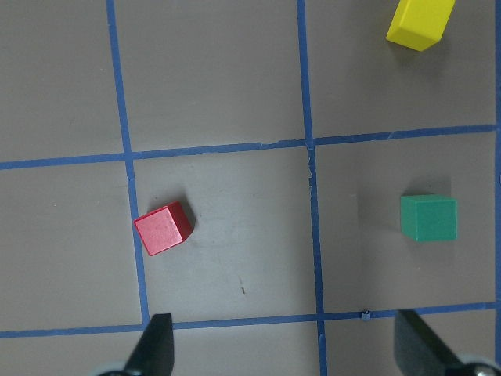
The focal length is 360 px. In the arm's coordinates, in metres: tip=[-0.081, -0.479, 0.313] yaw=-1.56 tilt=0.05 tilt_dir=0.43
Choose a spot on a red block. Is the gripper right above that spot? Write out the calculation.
Red block: at (163, 227)
Going straight down, the gripper lands at: (269, 216)
Offset right in the image ≈ -0.129 m
Offset up in the image ≈ -0.004 m
Image right, in the arm's axes = (cos(yaw), sin(yaw)) = (cos(-1.56), sin(-1.56)) = (0.011, -1.000)
Image up, in the arm's axes = (-sin(yaw), cos(yaw)) = (1.000, 0.011)
Move = offset right × image right + offset up × image up = -0.129 × (0.011, -1.000) + (-0.004) × (1.000, 0.011) = (-0.005, 0.129) m
New position = tip + move = (-0.081, -0.479) + (-0.005, 0.129) = (-0.086, -0.350) m
Length of the move = √((-0.005)² + 0.129²) = 0.129 m
Lined up (within 0.02 m)? 0.129 ≥ 0.02, so no
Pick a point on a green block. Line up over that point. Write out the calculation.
Green block: at (428, 218)
Going straight down, the gripper lands at: (269, 216)
Offset right in the image ≈ 0.187 m
Offset up in the image ≈ 0.000 m
Image right, in the arm's axes = (cos(yaw), sin(yaw)) = (cos(-1.56), sin(-1.56)) = (0.011, -1.000)
Image up, in the arm's axes = (-sin(yaw), cos(yaw)) = (1.000, 0.011)
Move = offset right × image right + offset up × image up = 0.187 × (0.011, -1.000) + 0.000 × (1.000, 0.011) = (0.002, -0.187) m
New position = tip + move = (-0.081, -0.479) + (0.002, -0.187) = (-0.079, -0.666) m
Length of the move = √(0.002² + (-0.187)²) = 0.187 m
Lined up to begin with (within 0.02 m)? 0.187 ≥ 0.02, so no
